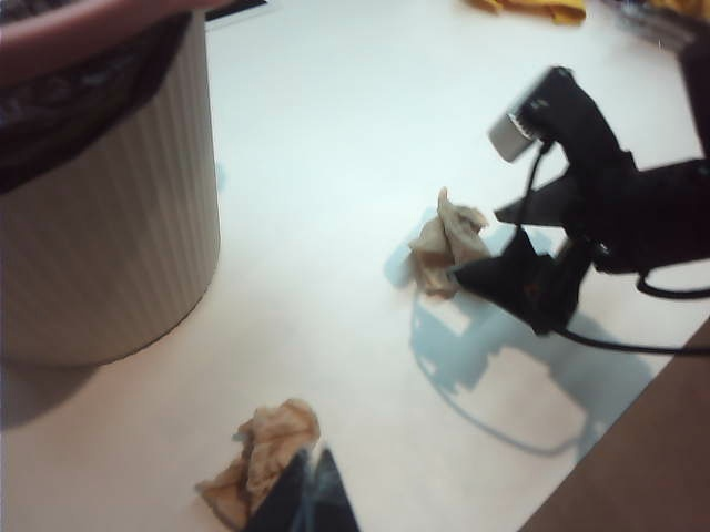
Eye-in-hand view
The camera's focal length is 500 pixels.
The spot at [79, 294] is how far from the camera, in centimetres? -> 25.8 centimetres.
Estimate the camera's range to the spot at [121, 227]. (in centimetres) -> 23.4 centimetres.
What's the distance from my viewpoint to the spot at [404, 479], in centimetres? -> 33.2 centimetres.
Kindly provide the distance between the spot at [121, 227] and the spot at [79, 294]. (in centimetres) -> 5.1 centimetres.
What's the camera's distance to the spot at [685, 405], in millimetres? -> 1212 millimetres.
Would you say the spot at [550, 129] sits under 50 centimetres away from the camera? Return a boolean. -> True
